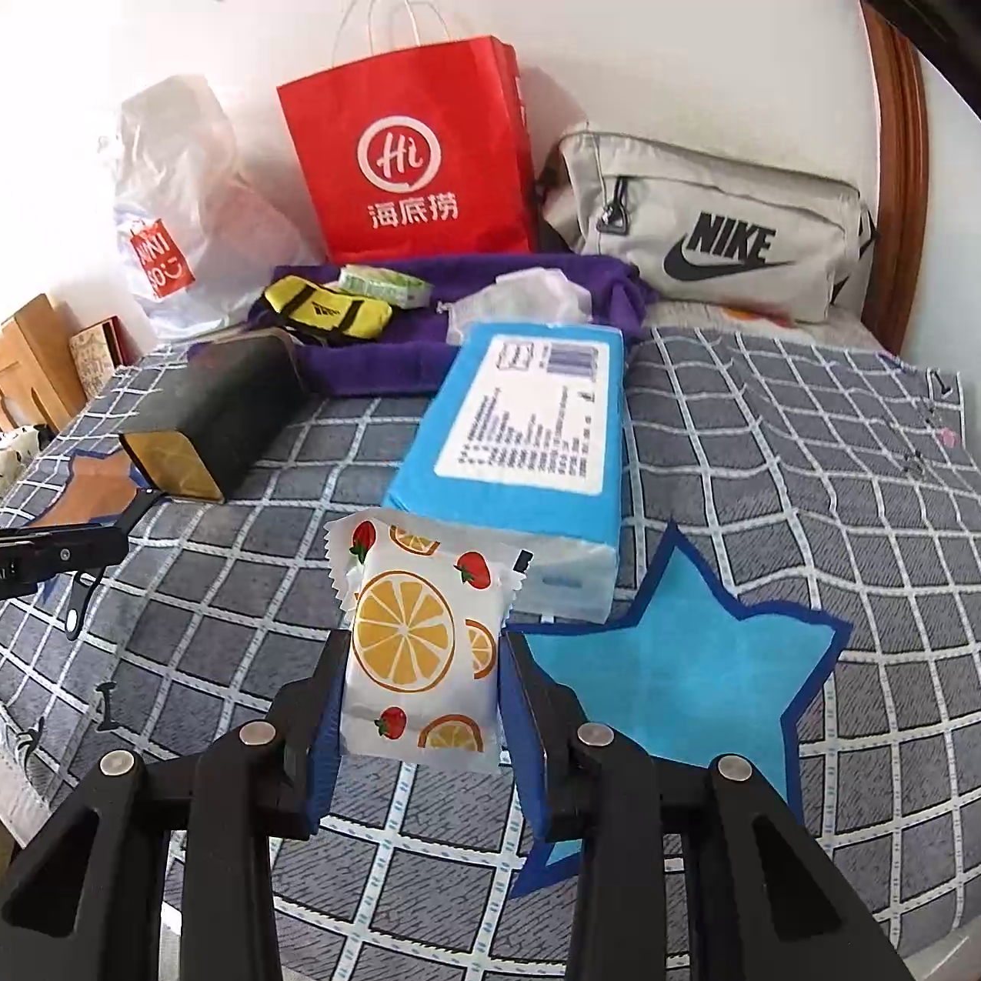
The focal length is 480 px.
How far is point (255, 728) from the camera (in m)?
0.077
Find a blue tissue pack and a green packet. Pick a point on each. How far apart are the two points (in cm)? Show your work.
Blue tissue pack: pixel (517, 446), depth ≈ 18.5 cm
Green packet: pixel (402, 289), depth ≈ 37.9 cm
Offset in the image plane ≈ 18.3 cm
Depth offset = 37.9 - 18.5 = 19.4 cm
Distance = √(offset in the image plane² + depth offset²) = √(18.3² + 19.4²) = 26.7 cm
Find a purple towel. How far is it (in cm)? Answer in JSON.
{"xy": [410, 359], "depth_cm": 30.4}
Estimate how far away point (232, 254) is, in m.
0.421
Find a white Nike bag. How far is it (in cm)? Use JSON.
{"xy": [722, 231], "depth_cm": 31.2}
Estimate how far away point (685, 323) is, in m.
0.348
